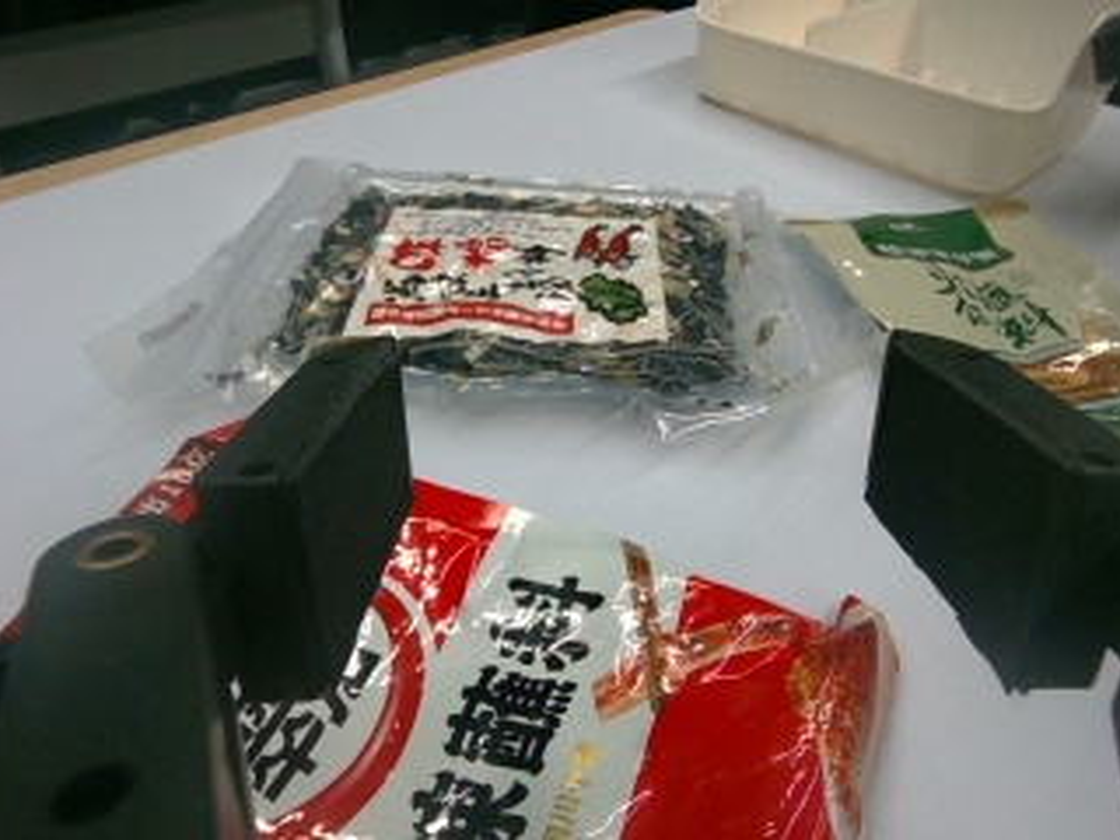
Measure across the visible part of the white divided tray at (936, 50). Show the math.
Physical size ≈ 22.4 cm
Edge pixels: (708, 96), (1104, 96)
Apparent size = 1104 - 708 = 396 px
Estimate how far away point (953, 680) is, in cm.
20.1
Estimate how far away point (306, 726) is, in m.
0.18
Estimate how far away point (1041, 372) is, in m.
0.29
